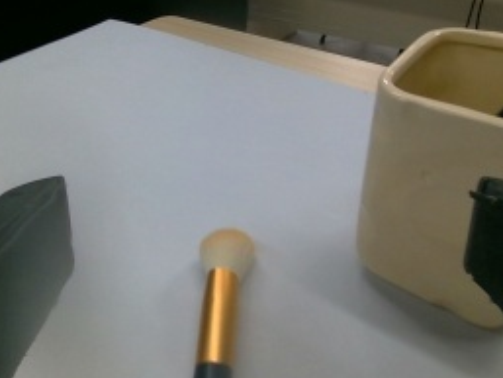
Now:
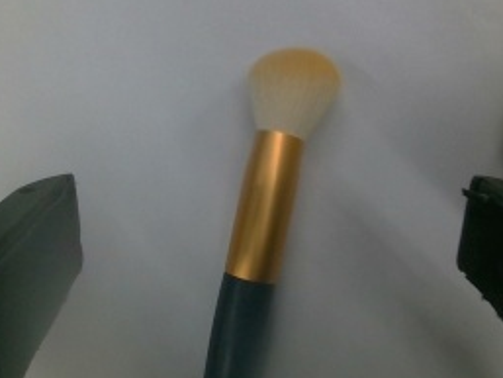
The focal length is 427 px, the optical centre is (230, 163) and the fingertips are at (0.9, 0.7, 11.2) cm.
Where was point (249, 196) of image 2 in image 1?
[208, 306]
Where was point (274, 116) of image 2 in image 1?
[216, 259]
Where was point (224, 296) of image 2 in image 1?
out of view
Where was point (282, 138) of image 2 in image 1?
[224, 271]
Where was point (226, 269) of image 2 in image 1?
[196, 362]
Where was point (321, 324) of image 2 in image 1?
out of view
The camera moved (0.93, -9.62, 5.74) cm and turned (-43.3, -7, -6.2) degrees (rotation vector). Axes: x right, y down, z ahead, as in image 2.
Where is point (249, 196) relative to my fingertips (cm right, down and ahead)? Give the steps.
Match in image 1: (208, 306)
Lens distortion: small
Corrected for the turn = (208, 306) rotated by (43.3, 7, 6.2) degrees = (266, -34)
Disparity in y = -34 - 196 = -230 px
Pixels from centre = -34 - 163 = -197 px
Depth = (focal length * move down - pixels from centre * move ahead) / disparity = (427 * (-9.62) - (-197) * 5.74) / (-230) = (-4107.74 - (-1130.78)) / (-230) = -2976.96 / (-230) = 12.9 cm
Right of the camera = (x - centre x) * depth / focal length = (249 - 230) * 12.9 / 427 = 0.6 cm
Down from the camera = (y - centre y) * depth / focal length = (196 - 163) * 12.9 / 427 = 1.0 cm
From the fingertips = (right, down, depth) - fingertips = (0.6, 1.0, 12.9) - (0.9, 0.7, 11.2) = (-0.3, 0.3, 1.7) cm
Between the fingers? no
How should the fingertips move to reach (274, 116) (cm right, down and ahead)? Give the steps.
Match in image 1: (216, 259)
Lens distortion: small
Corrected for the turn = (216, 259) rotated by (43.3, 7, 6.2) degrees = (281, -89)
Disparity in y = -89 - 116 = -205 px
Pixels from centre = -89 - 163 = -252 px
Depth = (focal length * move down - pixels from centre * move ahead) / disparity = (427 * (-9.62) - (-252) * 5.74) / (-205) = (-4107.74 - (-1446.48)) / (-205) = -2661.26 / (-205) = 13.0 cm
Right of the camera = (x - centre x) * depth / focal length = (274 - 230) * 13.0 / 427 = 1.3 cm
Down from the camera = (y - centre y) * depth / focal length = (116 - 163) * 13.0 / 427 = -1.4 cm
From the fingertips = (right, down, depth) - fingertips = (1.3, -1.4, 13.0) - (0.9, 0.7, 11.2) = (0.4, -2.1, 1.8) cm
Between the fingers? no
